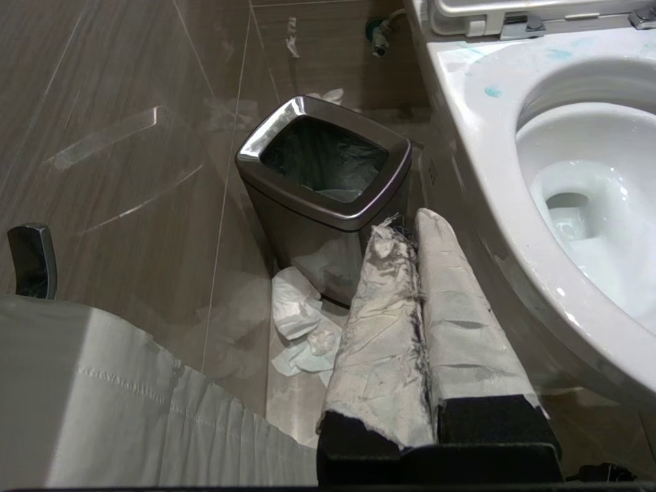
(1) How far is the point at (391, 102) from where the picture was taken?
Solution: Approx. 1.088 meters
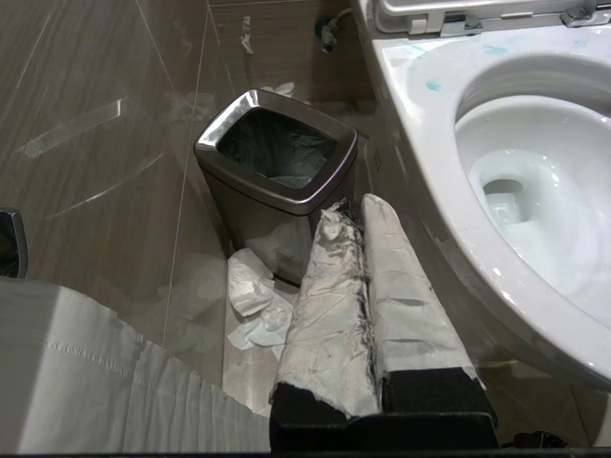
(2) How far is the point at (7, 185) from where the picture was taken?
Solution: Approx. 0.278 meters
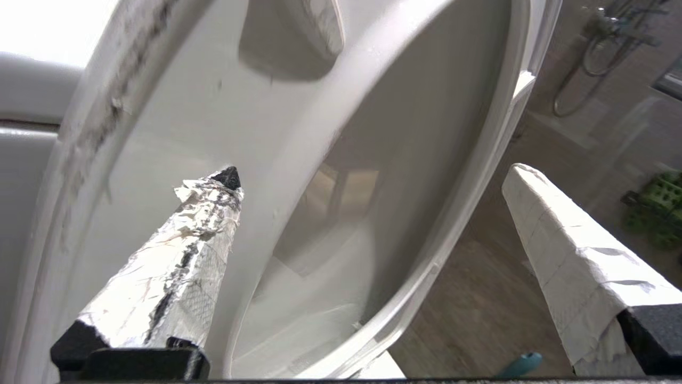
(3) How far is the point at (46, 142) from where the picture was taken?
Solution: Approx. 0.155 meters
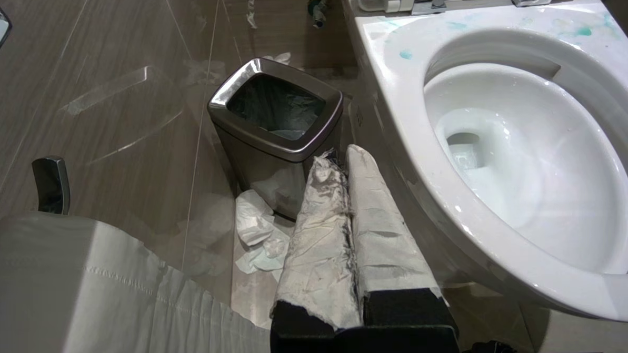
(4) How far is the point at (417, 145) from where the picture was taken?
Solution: Approx. 0.428 meters
